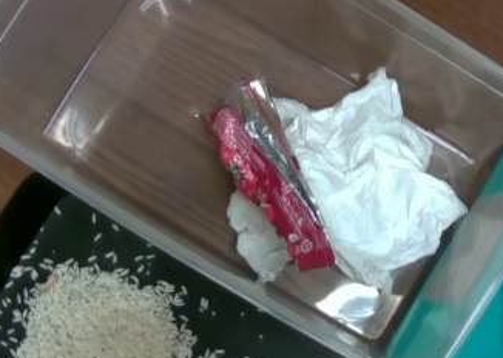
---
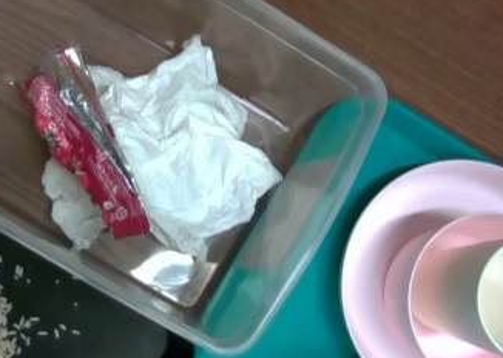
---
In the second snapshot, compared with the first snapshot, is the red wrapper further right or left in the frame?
Left.
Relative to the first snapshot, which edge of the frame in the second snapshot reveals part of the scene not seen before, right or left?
Right.
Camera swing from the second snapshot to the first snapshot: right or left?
Left.
